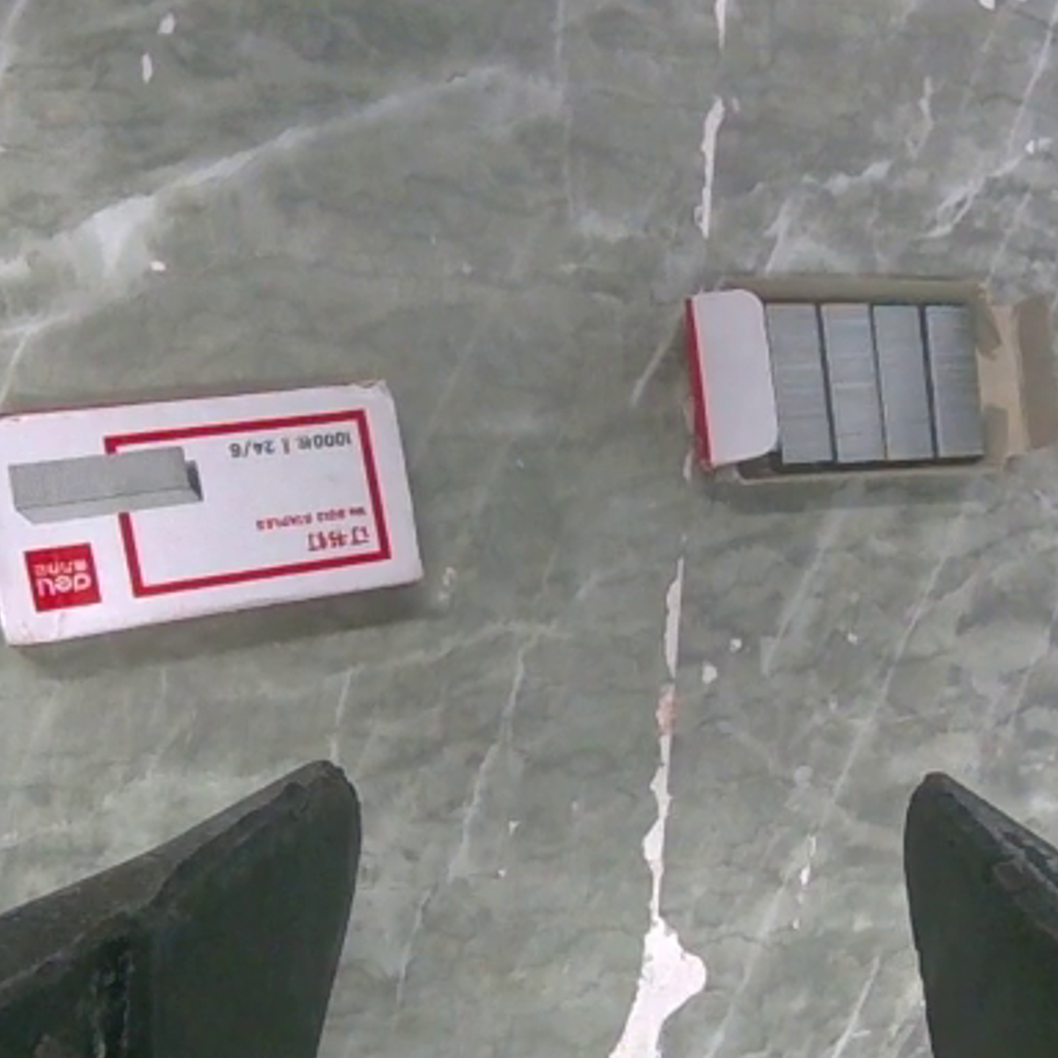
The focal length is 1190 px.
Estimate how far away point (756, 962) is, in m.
0.26
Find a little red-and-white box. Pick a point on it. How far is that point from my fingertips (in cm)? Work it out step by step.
Where the fingertips would meet: pixel (625, 794), depth ≈ 14.9 cm
Little red-and-white box: pixel (169, 508), depth ≈ 19.8 cm
Forward = object depth - fingertip depth = 19.8 - 14.9 = 4.9 cm
Right of the fingertips ≈ -7.8 cm
Down from the fingertips ≈ -4.2 cm
Total distance = sqrt(forward^2 + right^2 + down^2) = sqrt(4.9^2 + (-7.8)^2 + (-4.2)^2) = 10.1 cm
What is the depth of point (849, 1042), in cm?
26.7
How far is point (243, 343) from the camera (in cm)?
21.8
